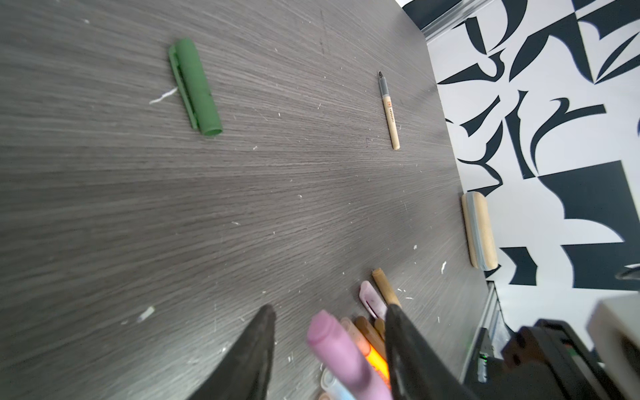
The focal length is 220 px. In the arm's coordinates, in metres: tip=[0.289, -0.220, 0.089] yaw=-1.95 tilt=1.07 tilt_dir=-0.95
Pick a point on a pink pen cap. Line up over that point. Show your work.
Pink pen cap: at (352, 377)
Where the gripper would land: (241, 307)
Offset right in the picture ≈ -0.002 m
Offset up in the picture ≈ -0.015 m
Picture right, in the arm's axes = (cos(yaw), sin(yaw)) = (cos(-1.95), sin(-1.95)) = (-0.370, -0.929)
Picture up, in the arm's axes = (-sin(yaw), cos(yaw)) = (0.929, -0.370)
Move = offset right × picture right + offset up × picture up = -0.002 × (-0.370, -0.929) + (-0.015) × (0.929, -0.370) = (-0.013, 0.007) m
Target = tip + move = (0.289, -0.220) + (-0.013, 0.007) = (0.276, -0.213) m
Distance to move = √((-0.013)² + 0.007²) = 0.015 m
Already lined up (within 0.02 m)? 0.015 < 0.02, so yes
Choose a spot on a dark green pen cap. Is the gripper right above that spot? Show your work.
Dark green pen cap: at (194, 88)
Where the gripper would land: (241, 307)
Offset right in the picture ≈ -0.056 m
Offset up in the picture ≈ 0.121 m
Picture right, in the arm's axes = (cos(yaw), sin(yaw)) = (cos(-1.95), sin(-1.95)) = (-0.370, -0.929)
Picture up, in the arm's axes = (-sin(yaw), cos(yaw)) = (0.929, -0.370)
Move = offset right × picture right + offset up × picture up = -0.056 × (-0.370, -0.929) + 0.121 × (0.929, -0.370) = (0.133, 0.007) m
Target = tip + move = (0.289, -0.220) + (0.133, 0.007) = (0.422, -0.213) m
Distance to move = √(0.133² + 0.007²) = 0.133 m
Lined up (within 0.02 m)? 0.133 ≥ 0.02, so no
